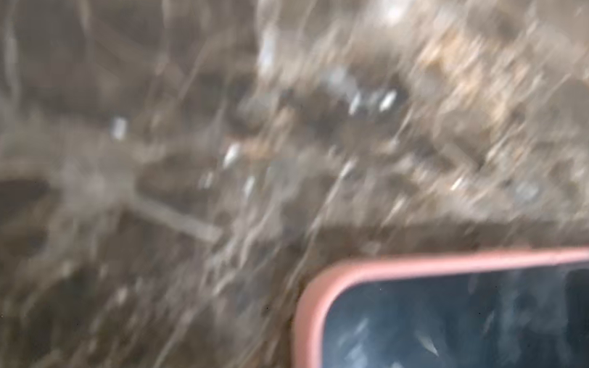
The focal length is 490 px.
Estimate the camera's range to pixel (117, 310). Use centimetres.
8.9 centimetres.

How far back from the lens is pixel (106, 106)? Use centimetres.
9.1 centimetres.

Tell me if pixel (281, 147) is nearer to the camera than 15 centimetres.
Yes.

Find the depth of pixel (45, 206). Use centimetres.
8.6 centimetres.

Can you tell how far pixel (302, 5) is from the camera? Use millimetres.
108 millimetres.

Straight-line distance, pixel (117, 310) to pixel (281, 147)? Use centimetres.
4.3 centimetres.

